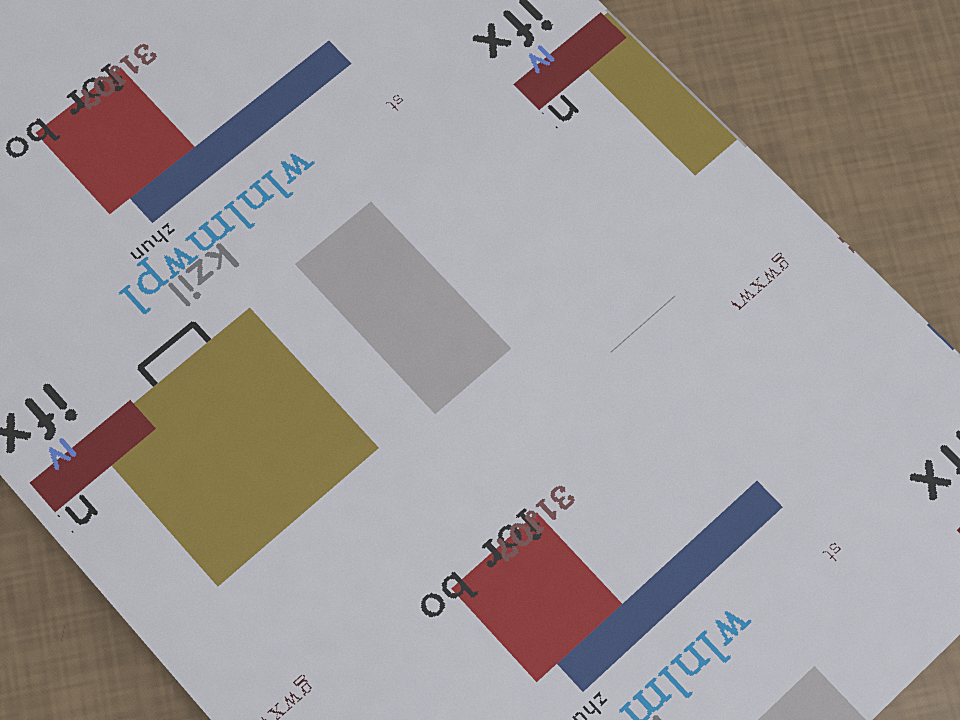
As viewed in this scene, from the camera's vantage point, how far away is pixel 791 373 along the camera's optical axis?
420 mm

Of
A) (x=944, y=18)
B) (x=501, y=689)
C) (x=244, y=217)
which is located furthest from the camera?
(x=944, y=18)

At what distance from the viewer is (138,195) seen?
0.430 meters

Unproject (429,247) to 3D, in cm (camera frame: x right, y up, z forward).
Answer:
(-1.1, 2.5, 42.7)

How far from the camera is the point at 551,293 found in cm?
42.5

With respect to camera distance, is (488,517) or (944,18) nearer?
(488,517)

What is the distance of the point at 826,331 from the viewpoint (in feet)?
1.389

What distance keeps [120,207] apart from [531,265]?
0.091m

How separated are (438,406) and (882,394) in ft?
0.312

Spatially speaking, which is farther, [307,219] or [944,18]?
[944,18]

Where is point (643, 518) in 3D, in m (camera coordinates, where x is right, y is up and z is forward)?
(0.034, -0.033, 0.410)

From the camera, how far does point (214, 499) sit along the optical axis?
0.409 meters

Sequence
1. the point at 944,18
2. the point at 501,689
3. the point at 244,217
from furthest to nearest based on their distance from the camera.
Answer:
the point at 944,18 > the point at 244,217 > the point at 501,689

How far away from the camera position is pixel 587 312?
0.424 m

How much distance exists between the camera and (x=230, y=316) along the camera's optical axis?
16.60 inches

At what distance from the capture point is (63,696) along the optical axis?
41.0 centimetres

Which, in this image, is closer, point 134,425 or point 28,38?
point 134,425

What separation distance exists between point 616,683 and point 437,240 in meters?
0.103

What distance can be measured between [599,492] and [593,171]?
73 millimetres

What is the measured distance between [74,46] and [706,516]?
0.176 meters

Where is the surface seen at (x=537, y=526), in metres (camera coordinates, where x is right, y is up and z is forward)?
(0.012, -0.035, 0.409)

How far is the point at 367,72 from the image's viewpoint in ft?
1.443

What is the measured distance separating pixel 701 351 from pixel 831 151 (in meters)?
0.064
